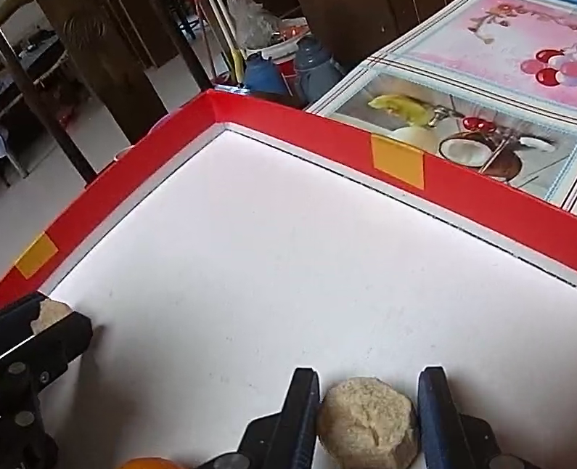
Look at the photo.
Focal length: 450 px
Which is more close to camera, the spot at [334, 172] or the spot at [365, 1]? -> the spot at [334, 172]
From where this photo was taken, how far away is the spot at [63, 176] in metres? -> 2.647 m
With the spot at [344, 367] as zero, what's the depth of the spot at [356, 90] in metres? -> 0.113 m
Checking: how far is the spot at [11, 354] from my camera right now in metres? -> 0.142 m
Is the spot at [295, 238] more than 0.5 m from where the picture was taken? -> no
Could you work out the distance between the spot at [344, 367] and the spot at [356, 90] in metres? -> 0.171 m
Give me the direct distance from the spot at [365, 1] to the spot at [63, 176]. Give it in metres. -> 2.199 m
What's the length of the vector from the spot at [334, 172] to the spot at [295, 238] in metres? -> 0.039 m
